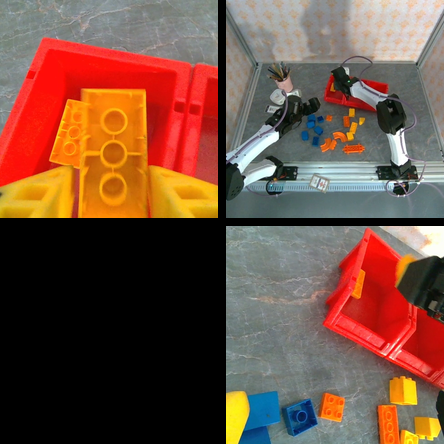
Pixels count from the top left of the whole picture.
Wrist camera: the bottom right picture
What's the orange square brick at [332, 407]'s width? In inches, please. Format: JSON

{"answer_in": 1.3}

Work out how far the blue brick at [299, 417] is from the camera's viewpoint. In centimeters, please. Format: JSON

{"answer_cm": 22.8}

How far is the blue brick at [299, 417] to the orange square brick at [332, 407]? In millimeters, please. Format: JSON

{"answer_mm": 50}

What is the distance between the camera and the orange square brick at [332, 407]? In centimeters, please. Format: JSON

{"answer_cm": 26.0}

